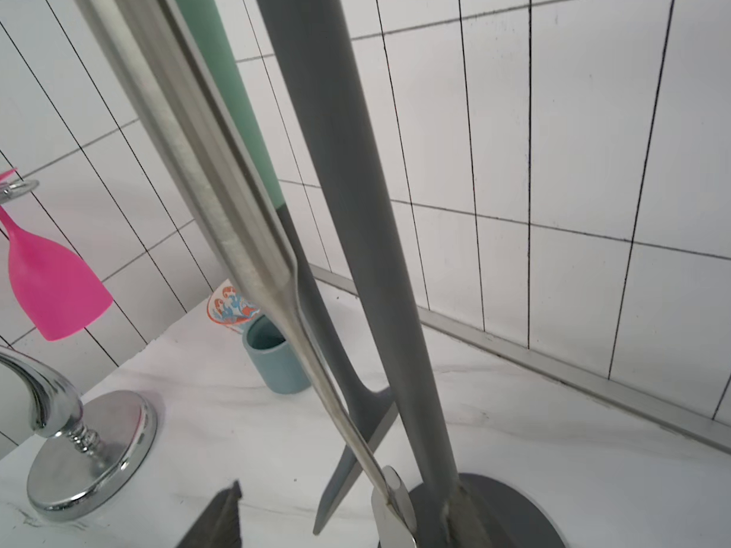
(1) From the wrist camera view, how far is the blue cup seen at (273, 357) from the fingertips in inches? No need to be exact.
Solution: 13 inches.
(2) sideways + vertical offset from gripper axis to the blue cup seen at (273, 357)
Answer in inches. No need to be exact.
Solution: Left: 3 inches and down: 7 inches.
